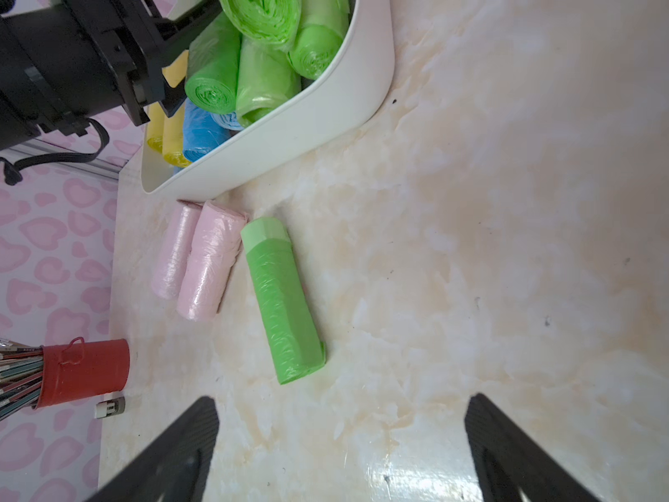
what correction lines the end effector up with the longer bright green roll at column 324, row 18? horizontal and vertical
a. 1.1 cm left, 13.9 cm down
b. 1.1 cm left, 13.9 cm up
b.
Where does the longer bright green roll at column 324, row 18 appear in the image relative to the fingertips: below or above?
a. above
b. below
a.
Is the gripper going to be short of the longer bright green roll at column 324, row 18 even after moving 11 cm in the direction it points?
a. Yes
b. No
a.
